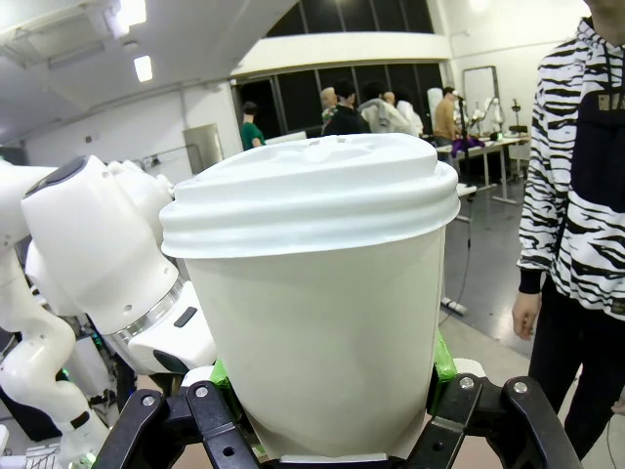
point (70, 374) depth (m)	1.9
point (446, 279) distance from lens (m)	2.8
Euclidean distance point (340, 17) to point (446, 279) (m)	5.9
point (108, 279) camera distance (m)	0.2
